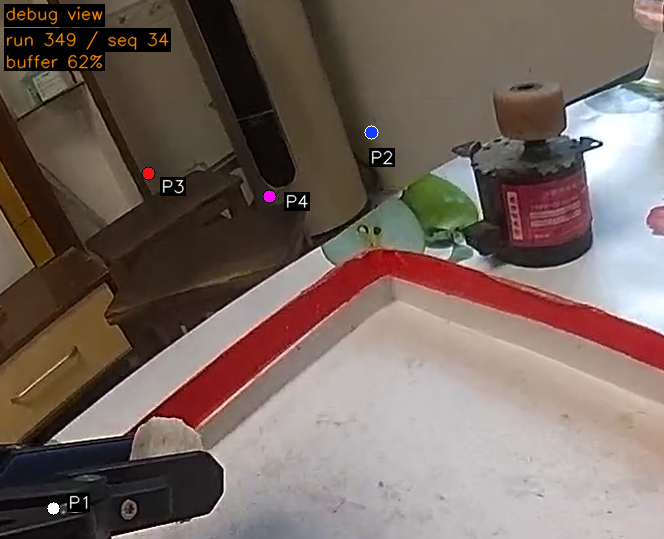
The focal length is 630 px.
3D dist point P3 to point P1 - 2.09 m
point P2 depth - 2.18 m
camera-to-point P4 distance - 2.03 m
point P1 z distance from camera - 0.11 m
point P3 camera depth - 2.09 m
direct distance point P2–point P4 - 0.44 m
